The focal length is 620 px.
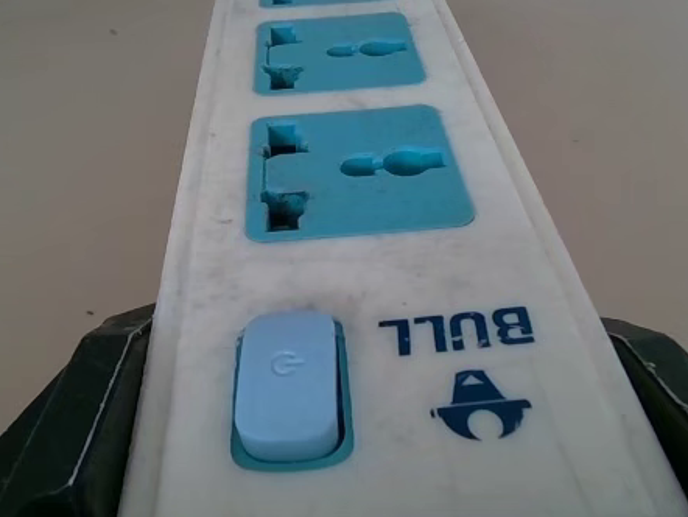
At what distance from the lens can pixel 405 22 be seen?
0.136 meters

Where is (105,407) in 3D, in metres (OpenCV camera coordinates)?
(-0.026, 0.016, 0.065)

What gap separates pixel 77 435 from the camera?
62mm

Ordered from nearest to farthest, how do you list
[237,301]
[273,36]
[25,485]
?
[25,485], [237,301], [273,36]

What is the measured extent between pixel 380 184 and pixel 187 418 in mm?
47

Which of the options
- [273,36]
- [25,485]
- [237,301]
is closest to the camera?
[25,485]

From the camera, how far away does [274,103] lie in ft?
0.373

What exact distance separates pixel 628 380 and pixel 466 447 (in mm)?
21

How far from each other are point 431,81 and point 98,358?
3.11 inches

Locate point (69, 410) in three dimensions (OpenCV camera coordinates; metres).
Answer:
(-0.030, 0.017, 0.065)

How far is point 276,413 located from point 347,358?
1.2cm

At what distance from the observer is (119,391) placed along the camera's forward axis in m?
0.068

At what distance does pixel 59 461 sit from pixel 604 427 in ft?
0.185

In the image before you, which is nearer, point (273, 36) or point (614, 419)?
point (614, 419)

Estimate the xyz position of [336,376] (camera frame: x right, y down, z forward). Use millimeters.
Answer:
(-1, 13, 68)

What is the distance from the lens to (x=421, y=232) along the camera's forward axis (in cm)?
8.7

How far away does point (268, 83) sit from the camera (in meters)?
0.120

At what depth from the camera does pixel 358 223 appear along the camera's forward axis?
8.9cm

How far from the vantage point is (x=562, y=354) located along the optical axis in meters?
0.072

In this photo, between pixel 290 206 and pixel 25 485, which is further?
pixel 290 206

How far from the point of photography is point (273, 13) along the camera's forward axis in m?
0.142

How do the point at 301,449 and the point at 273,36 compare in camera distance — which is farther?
the point at 273,36

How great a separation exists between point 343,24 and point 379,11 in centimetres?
1.0
